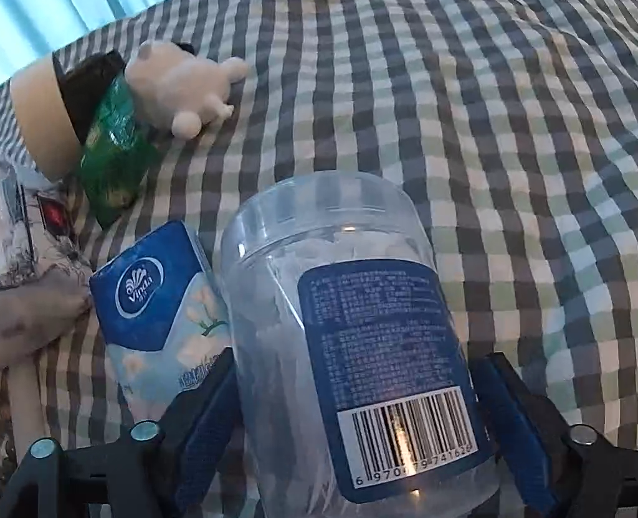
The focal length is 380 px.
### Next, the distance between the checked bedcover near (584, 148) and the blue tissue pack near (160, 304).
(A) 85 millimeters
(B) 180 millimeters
B

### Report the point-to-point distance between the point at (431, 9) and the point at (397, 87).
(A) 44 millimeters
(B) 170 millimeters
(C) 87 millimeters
C

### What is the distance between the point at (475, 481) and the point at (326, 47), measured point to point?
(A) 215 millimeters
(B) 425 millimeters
A

